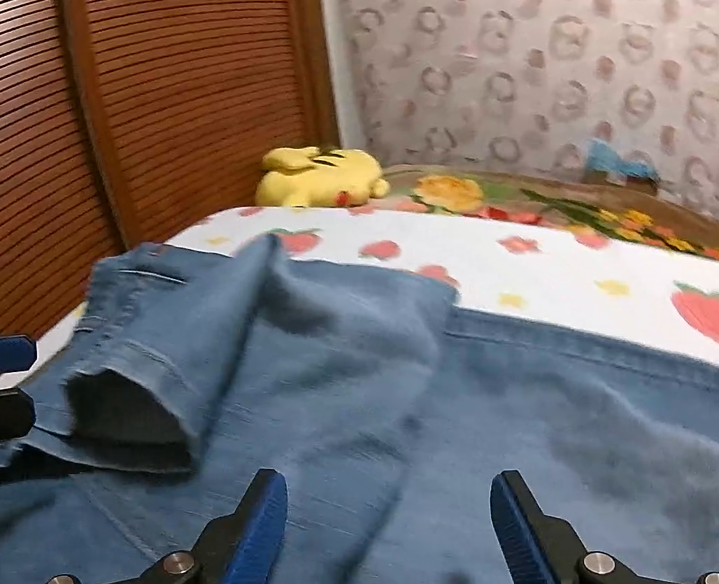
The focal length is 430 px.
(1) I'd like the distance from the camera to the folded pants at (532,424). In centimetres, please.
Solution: 17.6 centimetres
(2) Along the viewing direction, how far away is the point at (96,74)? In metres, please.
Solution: 0.674 metres
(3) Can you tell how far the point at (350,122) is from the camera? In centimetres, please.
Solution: 223.9 centimetres
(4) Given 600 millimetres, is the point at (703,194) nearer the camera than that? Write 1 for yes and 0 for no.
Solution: 0
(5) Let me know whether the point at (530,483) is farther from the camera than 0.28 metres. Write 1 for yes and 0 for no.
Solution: 0
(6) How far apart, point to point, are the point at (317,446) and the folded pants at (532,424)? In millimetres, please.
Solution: 95 millimetres
